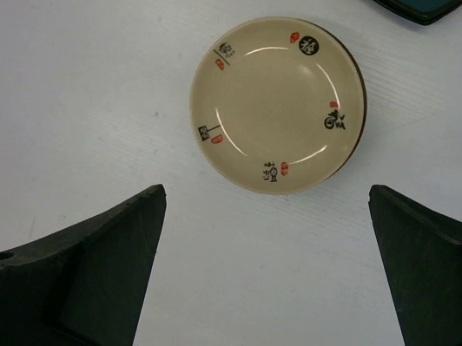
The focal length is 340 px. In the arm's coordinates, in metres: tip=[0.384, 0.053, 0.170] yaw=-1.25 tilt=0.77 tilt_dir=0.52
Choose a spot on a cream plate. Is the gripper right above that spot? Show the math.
Cream plate: pixel (278, 94)
Spot straight below the gripper: (299, 150)
Offset right in the picture ≈ -0.019 m
Offset up in the picture ≈ 0.050 m
Picture right, in the arm's axes = (cos(yaw), sin(yaw)) = (cos(-1.25), sin(-1.25)) = (0.315, -0.949)
Picture up, in the arm's axes = (-sin(yaw), cos(yaw)) = (0.949, 0.315)
Move = offset right × picture right + offset up × picture up = -0.019 × (0.315, -0.949) + 0.050 × (0.949, 0.315) = (0.041, 0.034) m
New position = tip + move = (0.384, 0.053) + (0.041, 0.034) = (0.425, 0.087) m
Distance to move = √(0.041² + 0.034²) = 0.053 m
Lined up (within 0.02 m)? 0.053 ≥ 0.02, so no
